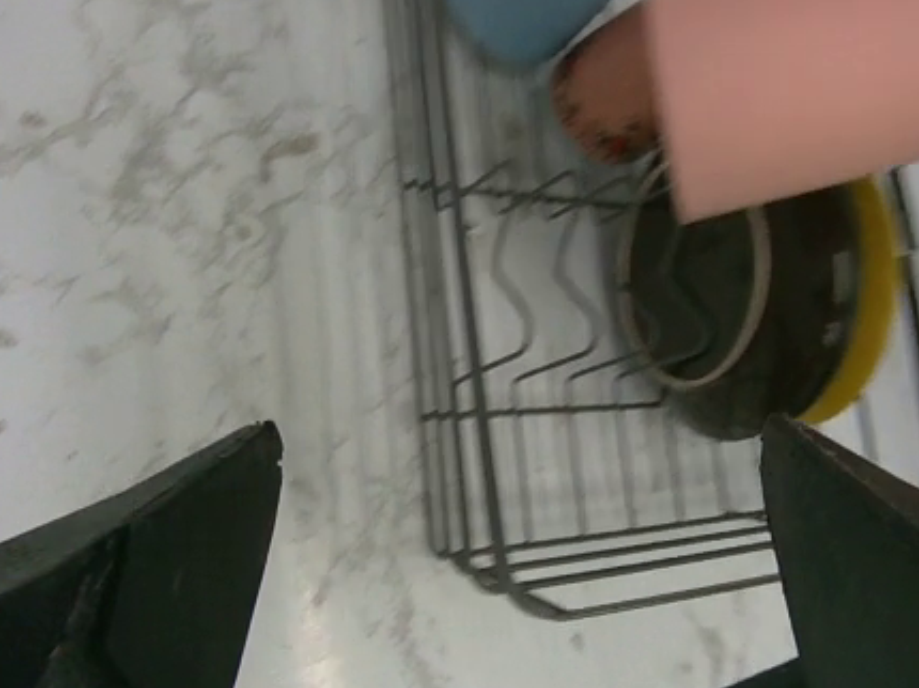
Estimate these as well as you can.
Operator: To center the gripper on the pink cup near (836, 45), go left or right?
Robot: Right
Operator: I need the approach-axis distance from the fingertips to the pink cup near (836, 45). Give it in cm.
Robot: 11.0cm
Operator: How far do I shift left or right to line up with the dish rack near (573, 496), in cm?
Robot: 2.5cm to the right
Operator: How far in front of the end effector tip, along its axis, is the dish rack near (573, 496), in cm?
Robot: 12.4cm
